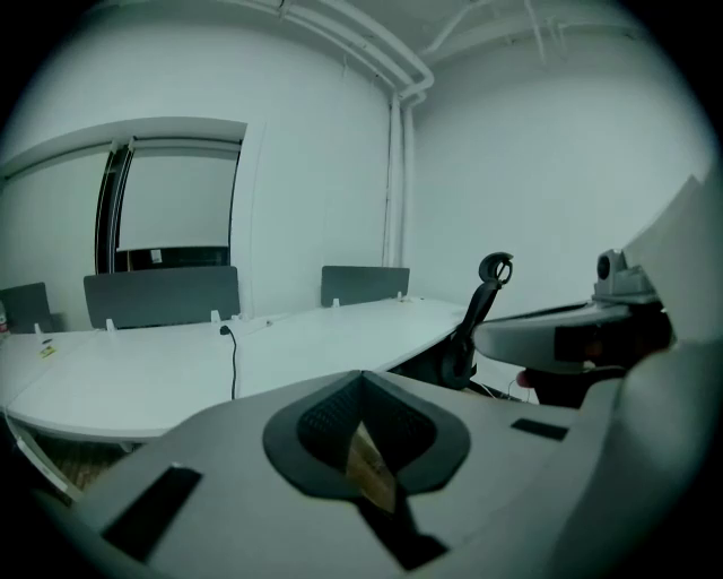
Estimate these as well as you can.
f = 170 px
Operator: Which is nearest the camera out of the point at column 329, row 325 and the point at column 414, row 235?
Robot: point at column 329, row 325
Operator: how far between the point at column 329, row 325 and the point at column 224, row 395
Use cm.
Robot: 50.5
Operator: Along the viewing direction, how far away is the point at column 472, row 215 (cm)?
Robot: 112.0
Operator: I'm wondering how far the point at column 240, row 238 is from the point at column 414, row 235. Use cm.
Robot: 132.4
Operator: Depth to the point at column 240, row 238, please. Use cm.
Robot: 69.9
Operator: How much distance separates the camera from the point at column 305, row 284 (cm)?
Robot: 98.1
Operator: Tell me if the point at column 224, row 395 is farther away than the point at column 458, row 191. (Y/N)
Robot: N
